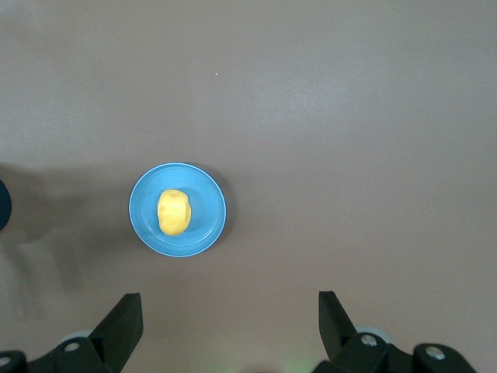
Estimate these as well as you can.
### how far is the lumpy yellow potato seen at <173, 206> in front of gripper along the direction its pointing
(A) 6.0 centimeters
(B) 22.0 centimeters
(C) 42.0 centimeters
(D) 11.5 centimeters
(C) 42.0 centimeters

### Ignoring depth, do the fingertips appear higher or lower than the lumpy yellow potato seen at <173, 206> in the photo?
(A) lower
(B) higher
(A) lower

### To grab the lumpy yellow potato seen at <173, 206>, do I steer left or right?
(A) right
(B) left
(B) left

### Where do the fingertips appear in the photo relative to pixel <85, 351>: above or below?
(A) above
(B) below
(A) above

